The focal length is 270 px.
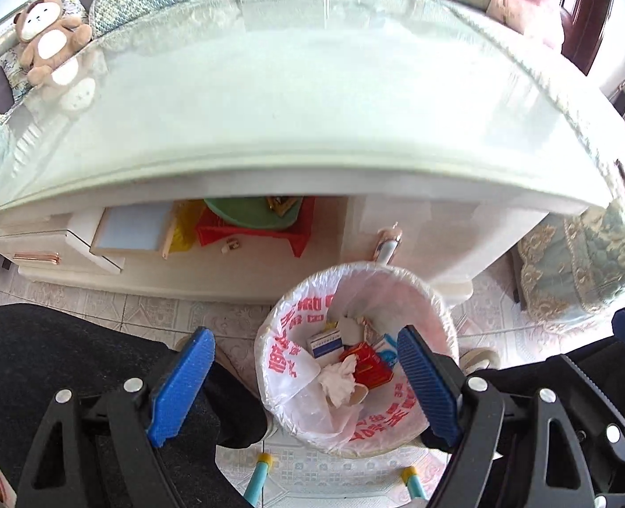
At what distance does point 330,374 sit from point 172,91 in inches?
16.77

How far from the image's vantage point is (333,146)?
155mm

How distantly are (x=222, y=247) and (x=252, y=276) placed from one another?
90 mm

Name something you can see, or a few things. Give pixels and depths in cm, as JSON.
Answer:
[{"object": "tabletop", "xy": [308, 104], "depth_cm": 17.4}, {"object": "lined bin", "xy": [434, 308], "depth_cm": 32.2}]

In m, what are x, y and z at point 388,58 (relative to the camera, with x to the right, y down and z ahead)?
(0.078, -0.194, 0.213)

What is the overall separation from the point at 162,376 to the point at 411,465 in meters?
0.59

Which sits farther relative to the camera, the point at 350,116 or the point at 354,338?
the point at 354,338

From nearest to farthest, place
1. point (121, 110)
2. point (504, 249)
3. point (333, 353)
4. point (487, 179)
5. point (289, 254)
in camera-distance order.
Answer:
point (487, 179)
point (121, 110)
point (504, 249)
point (333, 353)
point (289, 254)

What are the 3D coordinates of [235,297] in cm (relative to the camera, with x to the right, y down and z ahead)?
(-14.4, 8.1, 49.2)

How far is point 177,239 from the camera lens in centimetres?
46.9

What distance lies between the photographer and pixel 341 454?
0.815ft

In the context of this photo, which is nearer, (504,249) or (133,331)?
(504,249)

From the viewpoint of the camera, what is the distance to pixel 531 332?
521 millimetres

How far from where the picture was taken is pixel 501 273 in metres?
0.59

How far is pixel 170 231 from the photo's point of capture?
0.41 m

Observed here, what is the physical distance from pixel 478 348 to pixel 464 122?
507 mm

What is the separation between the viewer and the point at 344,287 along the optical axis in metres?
0.38

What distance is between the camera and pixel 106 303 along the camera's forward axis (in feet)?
1.90
